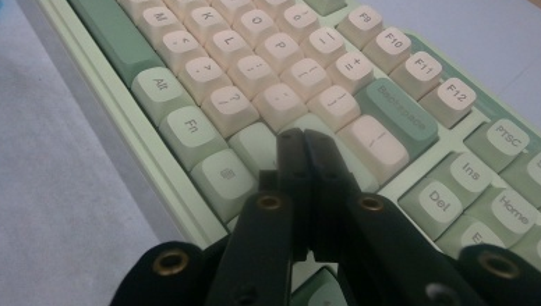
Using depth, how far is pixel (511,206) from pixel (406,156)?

1.6 in

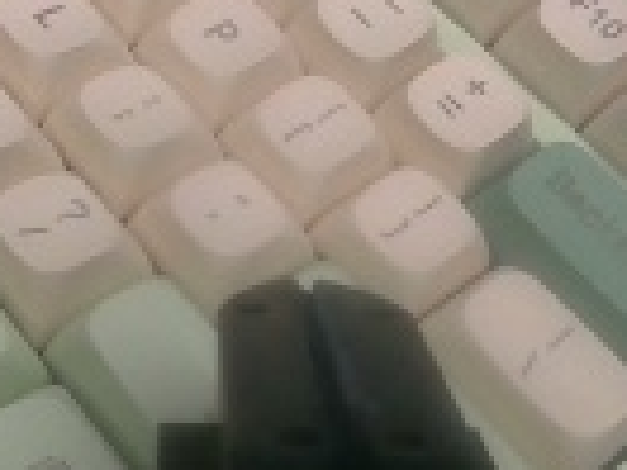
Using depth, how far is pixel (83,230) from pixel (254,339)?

1.5 in

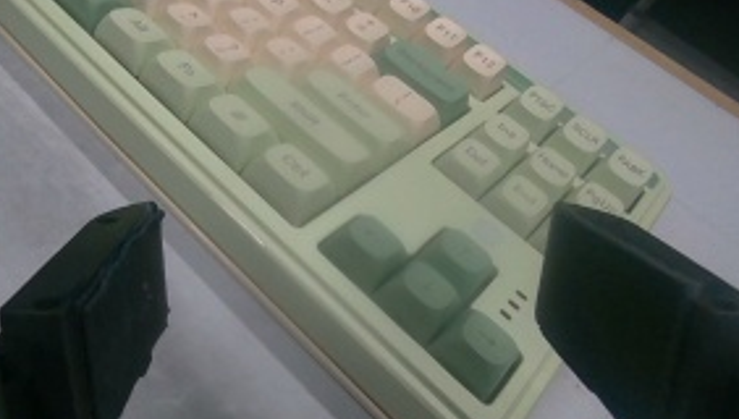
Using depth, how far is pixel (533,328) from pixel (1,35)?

7.7 in

